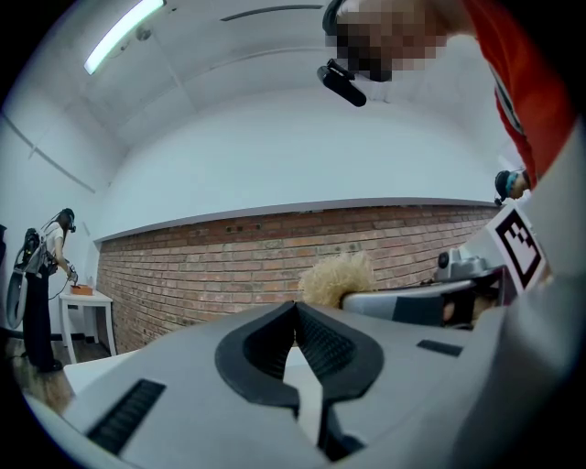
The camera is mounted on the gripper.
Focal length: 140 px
**Looking at this photo, what's the depth of the brick wall at x=201, y=267?**
77.2 cm

**depth from camera for the scrubber at x=336, y=280**
10.6 cm

**Quick sanity check: the point at x=219, y=222 more than 61 cm out from the camera?**
Yes

**How much distance separates the camera from the point at x=320, y=135?**
87.1 cm

**Let me know the depth of the point at x=351, y=201.**
71.2 cm

**Straight-line distance, the brick wall at x=201, y=267 to the scrubber at x=336, y=280?**
92.1 cm

**How far from the camera would you say the point at x=229, y=280 is?**
73.3 cm

